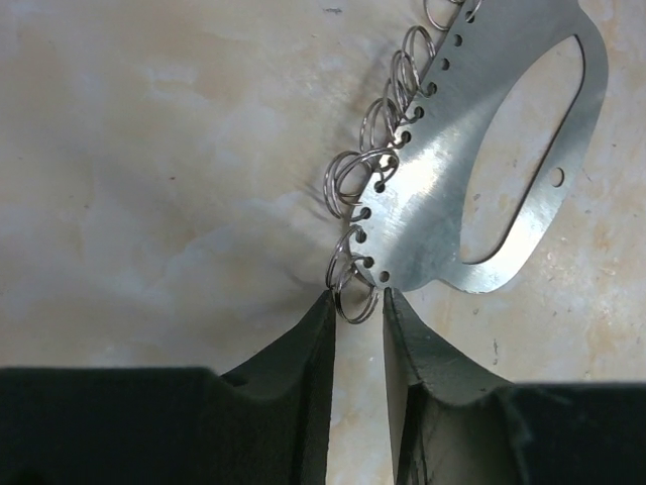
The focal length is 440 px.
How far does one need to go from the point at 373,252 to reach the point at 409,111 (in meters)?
0.052

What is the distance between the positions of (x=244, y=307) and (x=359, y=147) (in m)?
0.067

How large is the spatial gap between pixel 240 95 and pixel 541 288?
145 mm

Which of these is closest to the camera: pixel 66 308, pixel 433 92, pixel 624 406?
pixel 624 406

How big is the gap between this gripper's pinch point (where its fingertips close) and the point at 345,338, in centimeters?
2.0

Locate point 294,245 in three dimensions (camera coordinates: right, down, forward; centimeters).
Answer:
(-0.9, 0.1, 14.9)

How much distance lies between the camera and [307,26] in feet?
0.460

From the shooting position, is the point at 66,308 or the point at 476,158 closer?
the point at 66,308

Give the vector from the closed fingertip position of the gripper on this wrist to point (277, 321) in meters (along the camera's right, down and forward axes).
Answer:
(-0.029, 0.008, 0.003)

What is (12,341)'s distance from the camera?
5.14 inches

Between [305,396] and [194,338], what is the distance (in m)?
0.066

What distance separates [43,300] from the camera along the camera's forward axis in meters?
0.131

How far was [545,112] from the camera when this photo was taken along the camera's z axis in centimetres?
17.1

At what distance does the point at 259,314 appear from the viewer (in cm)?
14.9

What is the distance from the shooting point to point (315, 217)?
150 mm

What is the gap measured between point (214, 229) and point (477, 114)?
0.105 metres

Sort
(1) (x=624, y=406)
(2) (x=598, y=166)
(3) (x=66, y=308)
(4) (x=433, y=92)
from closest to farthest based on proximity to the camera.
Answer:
(1) (x=624, y=406) < (3) (x=66, y=308) < (4) (x=433, y=92) < (2) (x=598, y=166)

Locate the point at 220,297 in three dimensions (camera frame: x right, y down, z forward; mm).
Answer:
(-33, 18, 145)

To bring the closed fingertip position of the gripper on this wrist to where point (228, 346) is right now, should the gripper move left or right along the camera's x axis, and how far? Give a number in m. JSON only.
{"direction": "left", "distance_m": 0.044}

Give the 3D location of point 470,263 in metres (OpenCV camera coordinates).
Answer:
(0.059, 0.008, 0.171)

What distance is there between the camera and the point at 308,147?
146 mm

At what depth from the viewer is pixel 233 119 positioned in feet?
0.453

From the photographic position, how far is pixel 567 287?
187 mm

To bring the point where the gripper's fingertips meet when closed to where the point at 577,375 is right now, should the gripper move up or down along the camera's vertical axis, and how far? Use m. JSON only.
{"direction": "down", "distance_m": 0.044}

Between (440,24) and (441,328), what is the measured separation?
0.114 meters

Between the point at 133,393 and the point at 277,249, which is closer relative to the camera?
the point at 133,393

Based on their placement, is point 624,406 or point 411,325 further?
point 411,325
